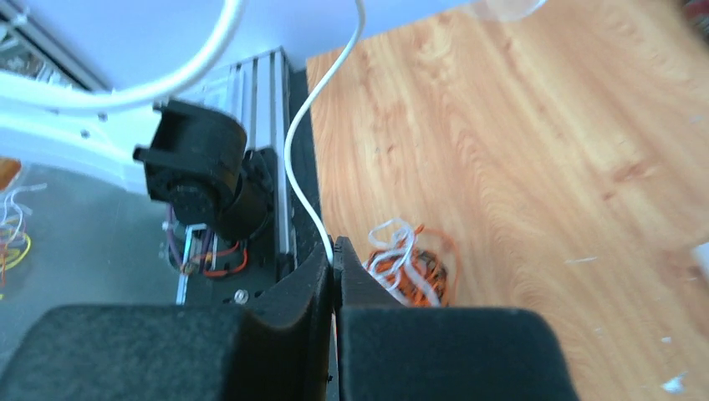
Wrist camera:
**Question:** So how much further back is the surface at (79, 220) than the surface at (303, 302), then in millimetres? Answer in a sentence.
**Answer:** Behind the surface at (303, 302), at a greater camera distance, sits the surface at (79, 220), by 411 millimetres.

**Question:** So how much further back is the surface at (415, 52) than the surface at (611, 78), then in millimetres? Answer in a sentence.
**Answer:** Behind the surface at (611, 78), at a greater camera distance, sits the surface at (415, 52), by 111 millimetres.

**Question:** what is distance of the surface at (675, 198) to the camera
I need it in millimetres. Answer in a sentence.
**Answer:** From the lens, the surface at (675, 198) is about 290 millimetres away.

**Question:** For this image, determine the depth of the surface at (680, 210). I need it in millimetres. Answer in a sentence.
**Answer:** Along the camera's viewing axis, the surface at (680, 210) is 284 millimetres out.

**Question:** How far from the camera would you say the surface at (676, 297) is in millimetres? Answer in a sentence.
**Answer:** Relative to the camera, the surface at (676, 297) sits at a depth of 256 millimetres.

**Question:** Work out how far the surface at (676, 297) is from the surface at (680, 210). I need it in millimetres. Reply in plain English.
**Answer:** Straight-line distance, the surface at (676, 297) to the surface at (680, 210): 74 millimetres.

